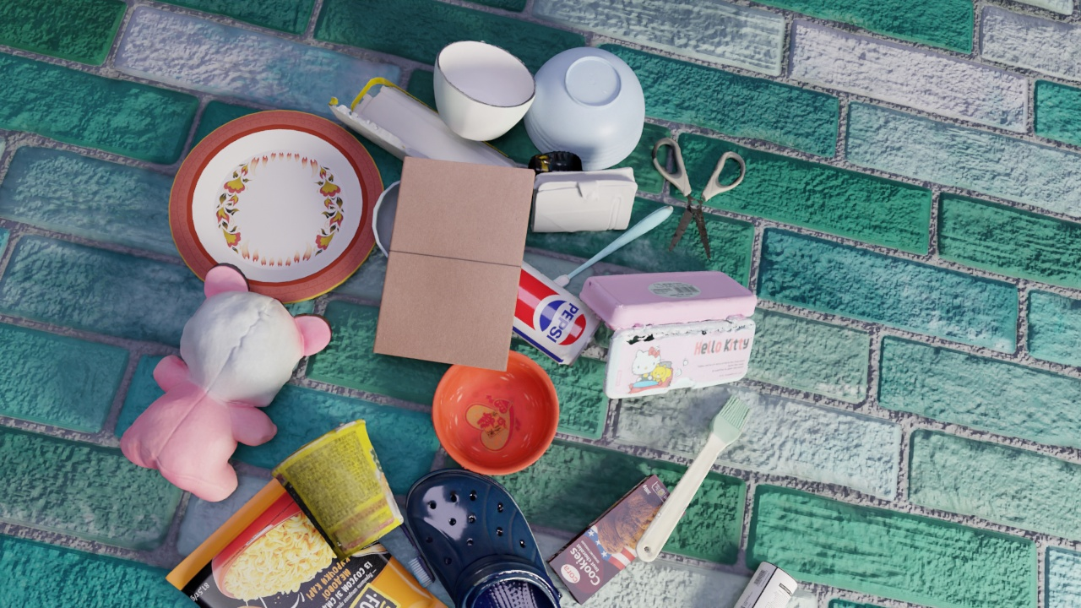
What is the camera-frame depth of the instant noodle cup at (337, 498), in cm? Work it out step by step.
Edge pixels: (313, 440), (372, 545)
Physical size across the view ≈ 11.5 cm
Apparent size = √((372 - 313)² + (545 - 440)²) = 120 px
Focal length ≈ 770 px
Distance from the camera = focal length · physical size / apparent size = 770 · 11.5 / 120 = 73.8 cm
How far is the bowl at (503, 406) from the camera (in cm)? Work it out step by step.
Edge pixels: (432, 413), (559, 413)
Physical size across the view ≈ 13.3 cm
Apparent size = 559 - 432 = 127 px
Distance from the camera = focal length · physical size / apparent size = 770 · 13.3 / 127 = 80.6 cm
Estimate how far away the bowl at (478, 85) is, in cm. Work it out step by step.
Edge pixels: (434, 90), (535, 90)
Physical size across the view ≈ 11.5 cm
Apparent size = 535 - 434 = 101 px
Distance from the camera = focal length · physical size / apparent size = 770 · 11.5 / 101 = 87.7 cm
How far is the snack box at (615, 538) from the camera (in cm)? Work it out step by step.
Edge pixels: (563, 583), (668, 492)
Physical size across the view ≈ 14.3 cm
Apparent size = √((668 - 563)² + (583 - 492)²) = 139 px
Distance from the camera = focal length · physical size / apparent size = 770 · 14.3 / 139 = 79.2 cm
